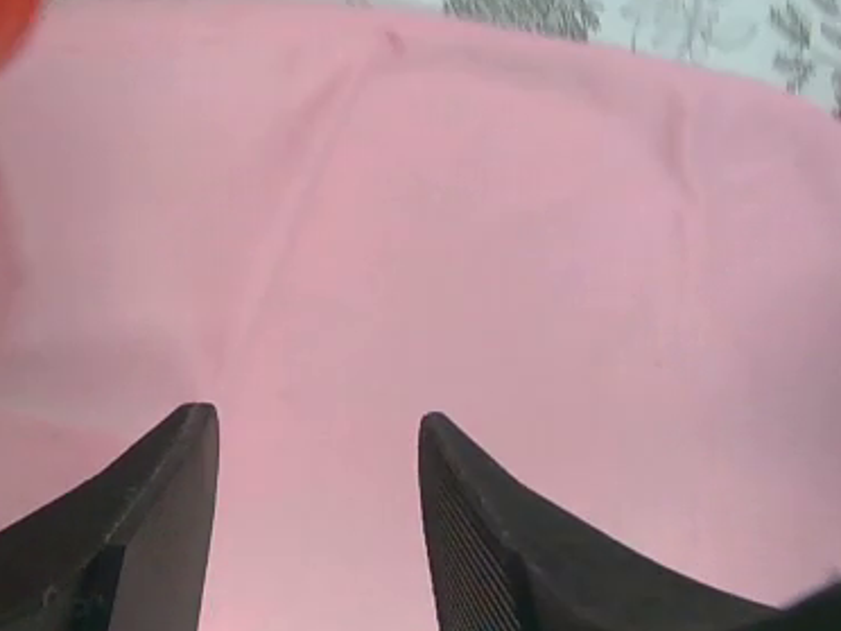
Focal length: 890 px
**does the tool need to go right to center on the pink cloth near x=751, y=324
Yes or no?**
yes

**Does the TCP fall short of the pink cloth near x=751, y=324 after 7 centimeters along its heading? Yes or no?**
yes

